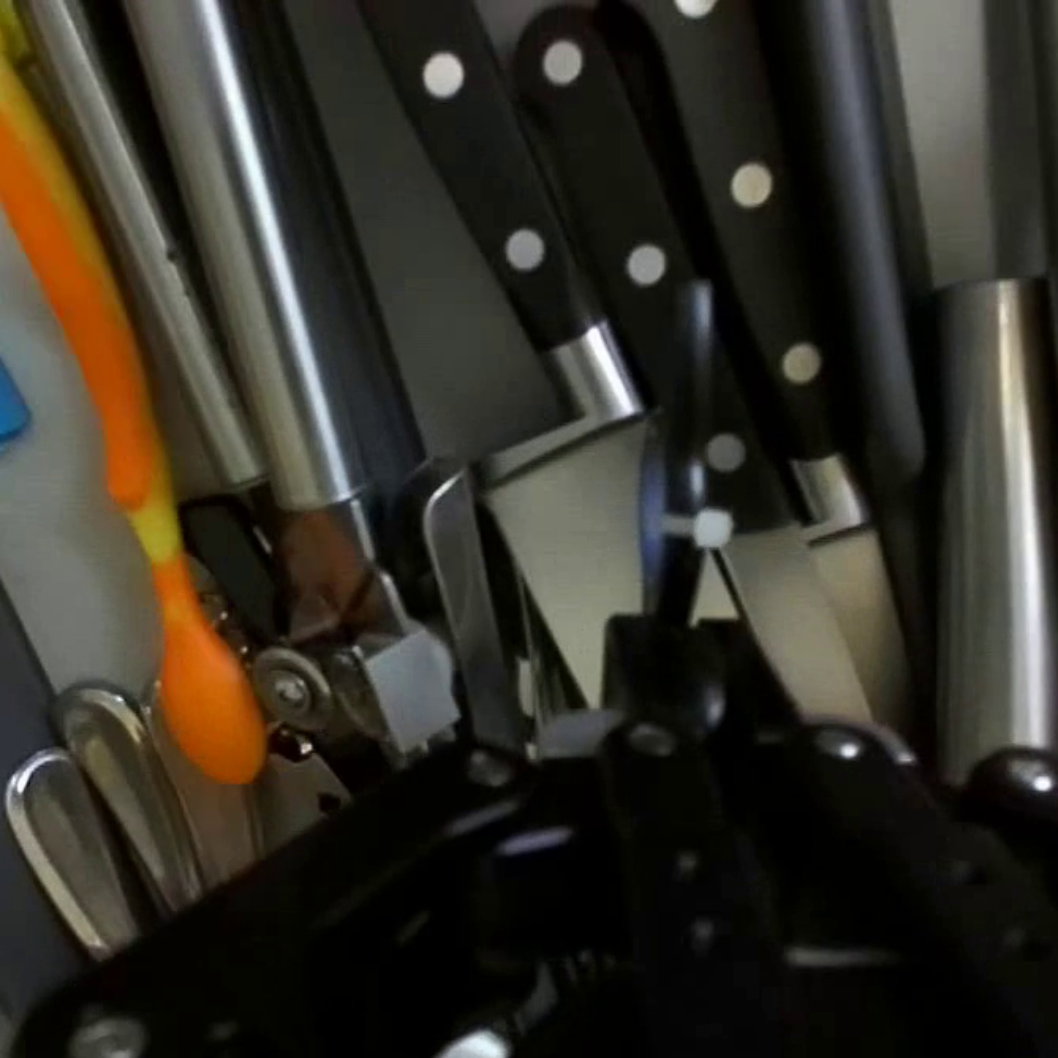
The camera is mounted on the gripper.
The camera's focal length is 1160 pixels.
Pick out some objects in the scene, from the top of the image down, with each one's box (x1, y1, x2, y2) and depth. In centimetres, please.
1. black handled knife: [359, 0, 645, 479]; 18.5 cm
2. silver metal handle utensil: [19, 0, 266, 489]; 20.0 cm
3. black handled knife: [622, 0, 868, 533]; 19.7 cm
4. silver metal handle utensil: [123, 0, 397, 511]; 19.2 cm
5. black handled utensil: [759, 0, 938, 658]; 19.0 cm
6. silver metal handle utensil: [51, 683, 207, 914]; 27.8 cm
7. silver metal handle utensil: [5, 748, 144, 960]; 28.6 cm

